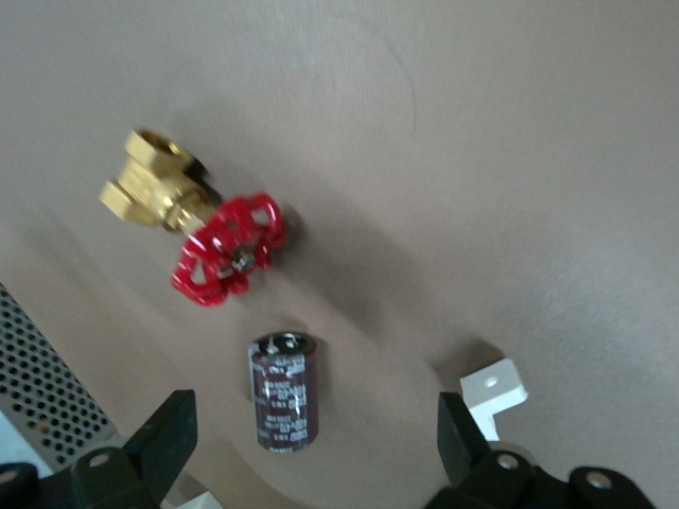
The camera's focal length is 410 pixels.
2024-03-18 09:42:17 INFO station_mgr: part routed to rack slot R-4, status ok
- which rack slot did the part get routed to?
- rack slot R-4
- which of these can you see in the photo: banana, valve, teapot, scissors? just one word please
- valve
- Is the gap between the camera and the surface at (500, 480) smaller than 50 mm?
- No.
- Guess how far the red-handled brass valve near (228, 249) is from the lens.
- 148 mm.
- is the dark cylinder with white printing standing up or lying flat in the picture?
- it looks like it's standing upright on the surface.
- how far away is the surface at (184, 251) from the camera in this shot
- 142 mm.
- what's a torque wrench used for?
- it's used to tighten a bolt or nut to a set amount of torque.
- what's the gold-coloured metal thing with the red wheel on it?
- it's a brass valve with a red handwheel.
